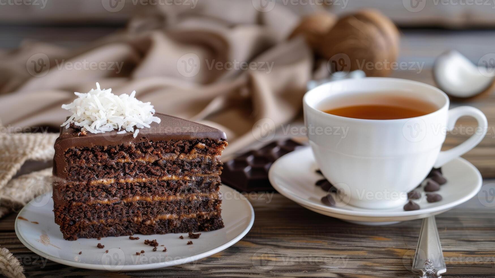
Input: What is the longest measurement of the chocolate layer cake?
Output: about 11.5 cm
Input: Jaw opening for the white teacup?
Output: about 8.9 cm
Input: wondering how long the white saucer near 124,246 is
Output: about 14.6 cm
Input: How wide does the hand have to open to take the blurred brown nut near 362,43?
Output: about 8.1 cm
